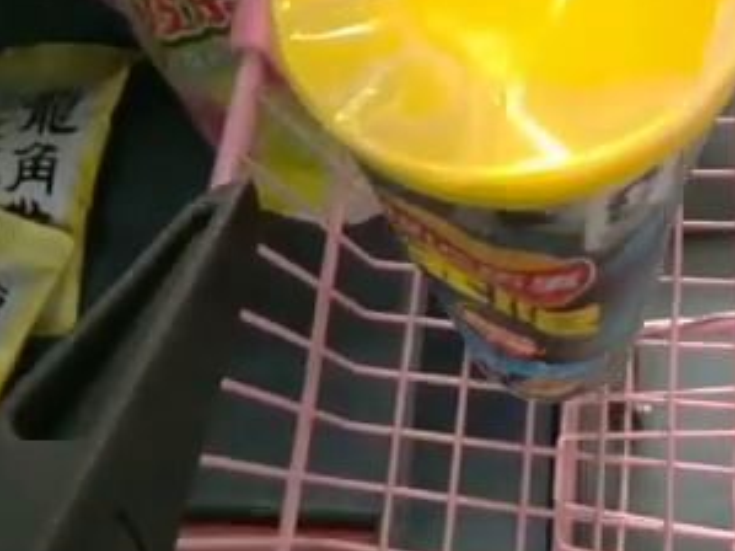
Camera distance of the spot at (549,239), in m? 0.114
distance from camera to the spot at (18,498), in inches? 3.0
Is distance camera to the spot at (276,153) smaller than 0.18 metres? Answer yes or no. No
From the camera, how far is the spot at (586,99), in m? 0.092
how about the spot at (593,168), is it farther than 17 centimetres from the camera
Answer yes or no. No
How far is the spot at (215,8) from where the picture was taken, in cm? 35.9
